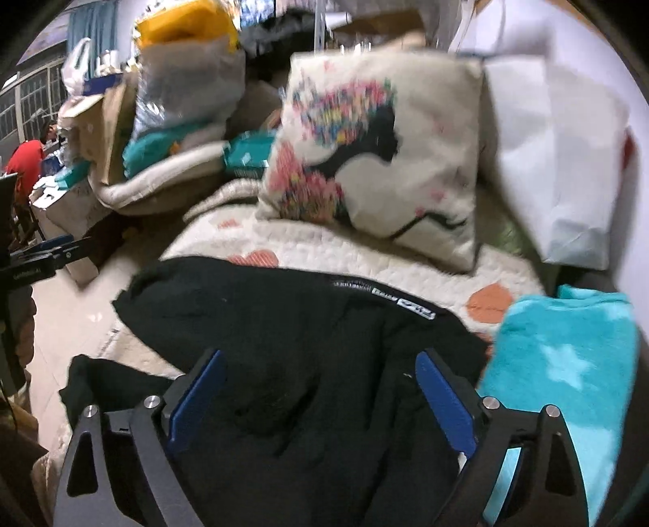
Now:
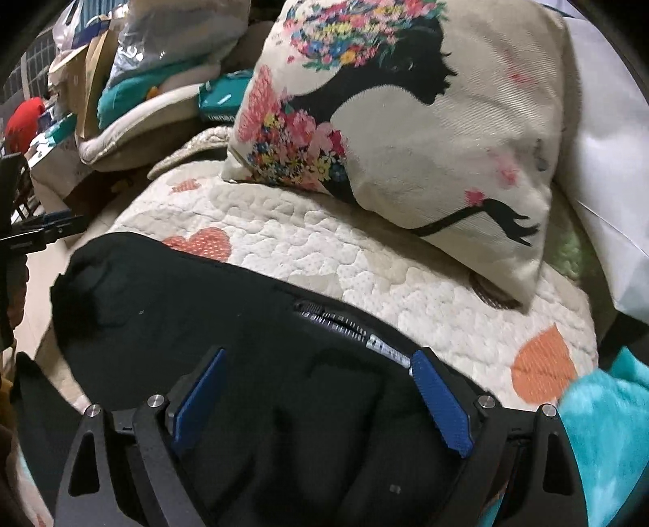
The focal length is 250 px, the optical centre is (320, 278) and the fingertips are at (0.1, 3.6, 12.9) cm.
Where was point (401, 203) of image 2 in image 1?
[379, 222]
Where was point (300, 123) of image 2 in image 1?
[316, 179]
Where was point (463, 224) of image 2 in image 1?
[415, 228]
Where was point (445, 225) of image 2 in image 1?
[405, 230]
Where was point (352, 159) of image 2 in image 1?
[349, 200]
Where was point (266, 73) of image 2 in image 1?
[288, 145]
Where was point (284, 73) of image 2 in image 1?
[301, 147]
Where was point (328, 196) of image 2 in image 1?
[335, 224]
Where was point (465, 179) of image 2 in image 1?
[414, 202]
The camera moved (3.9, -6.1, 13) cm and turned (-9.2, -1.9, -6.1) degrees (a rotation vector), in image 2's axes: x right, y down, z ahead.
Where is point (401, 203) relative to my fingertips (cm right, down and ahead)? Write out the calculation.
Same point in image 1: (379, 222)
Lens distortion: too large to triangulate
Estimated depth ≈ 17.9 cm
Right of the camera ≈ 6.2 cm
Down from the camera ≈ -5.8 cm
From the fingertips = (right, down, depth) - fingertips = (6.2, -5.8, 17.9) - (0.1, 3.6, 12.9) = (6.1, -9.4, 5.0) cm
Would the fingertips close on that exact spot? no
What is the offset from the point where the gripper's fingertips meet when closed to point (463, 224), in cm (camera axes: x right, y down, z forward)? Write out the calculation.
Same point in image 1: (415, 228)
Lens distortion: too large to triangulate
Estimated depth ≈ 16.0 cm
Right of the camera ≈ 10.5 cm
Down from the camera ≈ -4.0 cm
From the fingertips = (right, down, depth) - fingertips = (10.5, -4.0, 16.0) - (0.1, 3.6, 12.9) = (10.4, -7.6, 3.1) cm
Would the fingertips close on that exact spot? no
